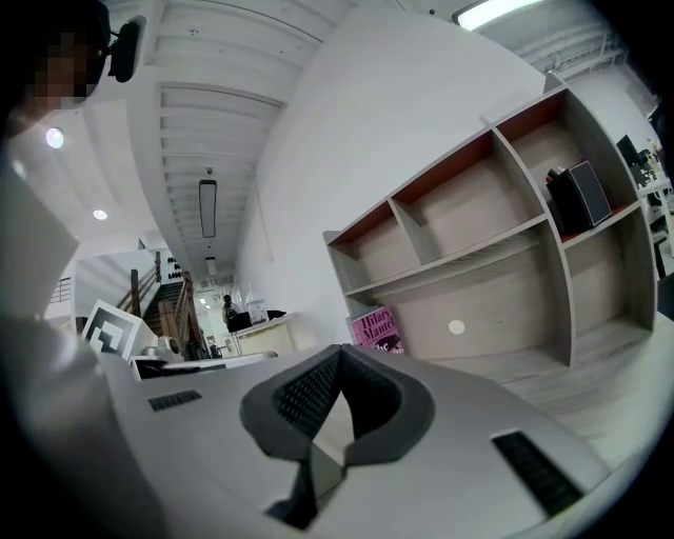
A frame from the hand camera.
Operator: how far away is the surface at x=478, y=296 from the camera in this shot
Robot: 15 in
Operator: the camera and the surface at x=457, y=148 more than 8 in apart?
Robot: Yes
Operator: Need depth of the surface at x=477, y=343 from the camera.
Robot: 15 in
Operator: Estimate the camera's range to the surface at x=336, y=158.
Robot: 28 in
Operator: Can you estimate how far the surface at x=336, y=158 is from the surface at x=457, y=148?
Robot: 24 in
